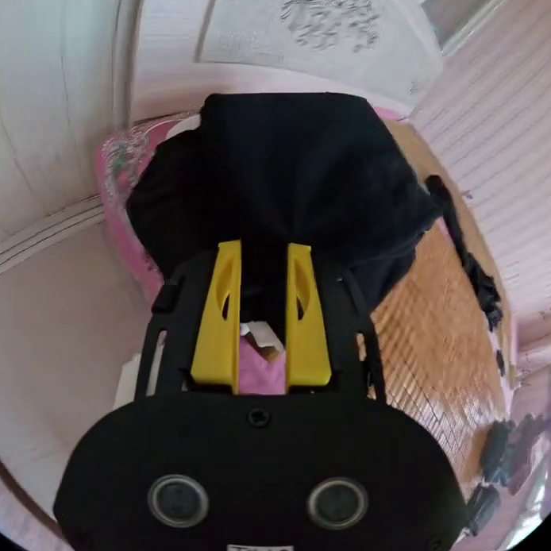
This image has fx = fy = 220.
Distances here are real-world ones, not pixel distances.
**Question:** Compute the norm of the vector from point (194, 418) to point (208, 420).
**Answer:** 0.4 cm.

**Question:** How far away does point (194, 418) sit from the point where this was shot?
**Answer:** 5.0 cm.

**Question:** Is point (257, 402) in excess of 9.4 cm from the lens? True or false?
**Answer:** False.

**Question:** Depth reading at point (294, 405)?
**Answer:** 5.4 cm.

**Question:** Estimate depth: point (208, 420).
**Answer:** 5.0 cm.

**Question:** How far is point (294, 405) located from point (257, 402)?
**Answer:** 0.9 cm.

